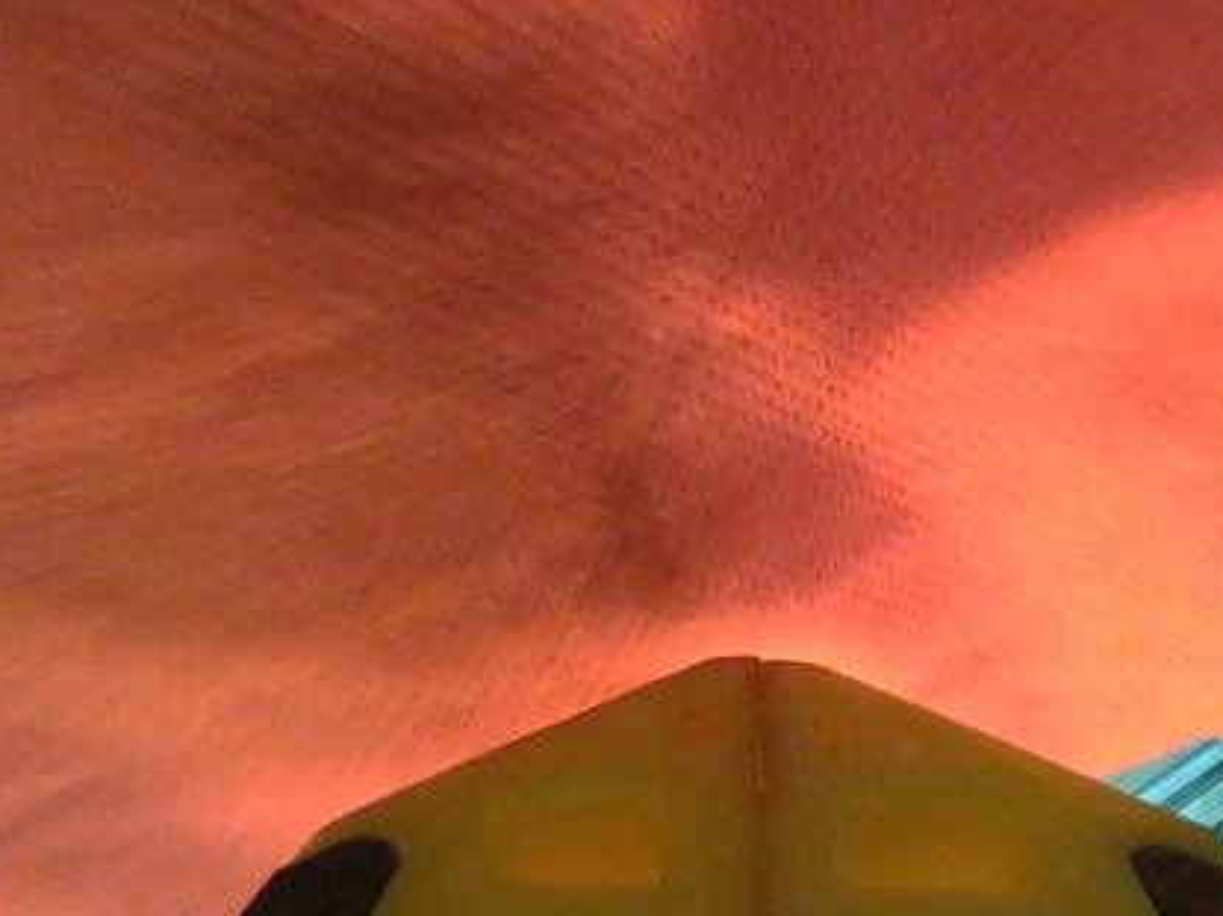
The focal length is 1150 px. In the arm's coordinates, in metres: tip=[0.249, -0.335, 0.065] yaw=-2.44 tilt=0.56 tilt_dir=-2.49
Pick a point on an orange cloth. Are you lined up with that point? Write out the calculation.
Orange cloth: pixel (543, 148)
Spot straight below the gripper: (669, 606)
Error right in the image ≈ -0.005 m
Error up in the image ≈ 0.044 m
Image right, in the arm's axes = (cos(yaw), sin(yaw)) = (cos(-2.44), sin(-2.44)) = (-0.764, -0.645)
Image up, in the arm's axes = (-sin(yaw), cos(yaw)) = (0.645, -0.764)
Move = error right × image right + error up × image up = -0.005 × (-0.764, -0.645) + 0.044 × (0.645, -0.764) = (0.032, -0.030) m
New position = tip + move = (0.249, -0.335) + (0.032, -0.030) = (0.281, -0.365) m
Length of the move = √(0.032² + (-0.030)²) = 0.044 m
Lined up (within 0.02 m)? 0.044 ≥ 0.02, so no
